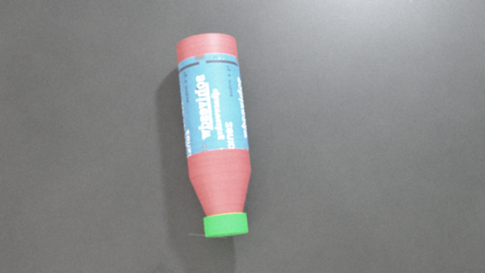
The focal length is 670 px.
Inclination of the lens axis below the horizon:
78 deg
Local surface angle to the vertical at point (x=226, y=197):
69 deg
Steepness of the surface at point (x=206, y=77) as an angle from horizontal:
4 deg
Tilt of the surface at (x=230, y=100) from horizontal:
38 deg
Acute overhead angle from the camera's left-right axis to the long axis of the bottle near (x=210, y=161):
83 deg
